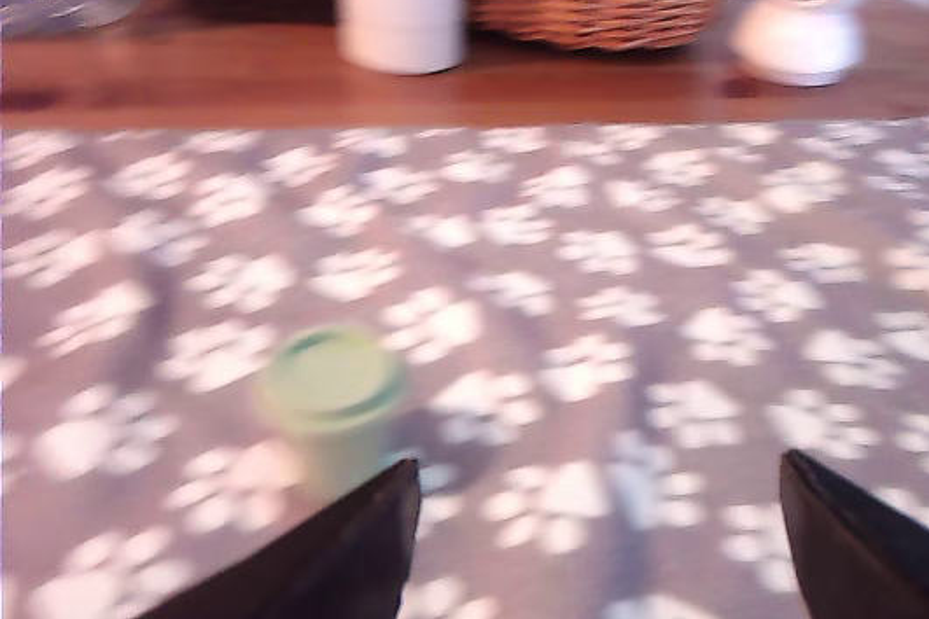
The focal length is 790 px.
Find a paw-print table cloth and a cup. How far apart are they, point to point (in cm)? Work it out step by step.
Paw-print table cloth: pixel (627, 310), depth ≈ 30.7 cm
Cup: pixel (333, 385), depth ≈ 20.1 cm
Gap across the image ≈ 8.5 cm
Depth gap = 30.7 - 20.1 = 10.6 cm
Distance = √(gap across the image² + depth gap²) = √(8.5² + 10.6²) = 13.6 cm
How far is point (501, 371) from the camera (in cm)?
26.9
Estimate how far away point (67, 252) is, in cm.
29.9
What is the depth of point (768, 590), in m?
0.213
